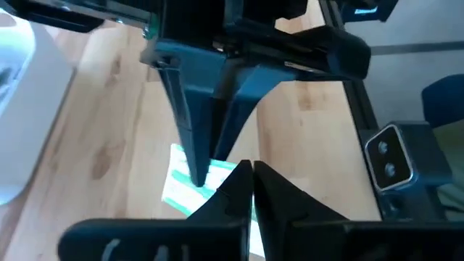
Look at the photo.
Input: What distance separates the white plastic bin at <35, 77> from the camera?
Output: 23.2 cm
